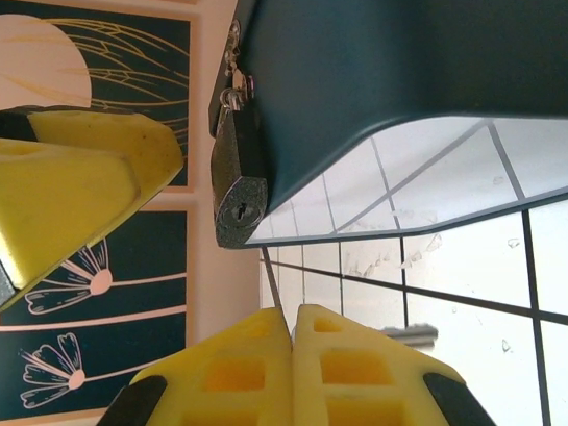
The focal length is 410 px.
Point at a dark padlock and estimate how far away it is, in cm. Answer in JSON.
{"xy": [237, 160], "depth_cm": 11.3}
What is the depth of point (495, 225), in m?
0.197
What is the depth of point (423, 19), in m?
0.066
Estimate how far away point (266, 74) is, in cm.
11.7
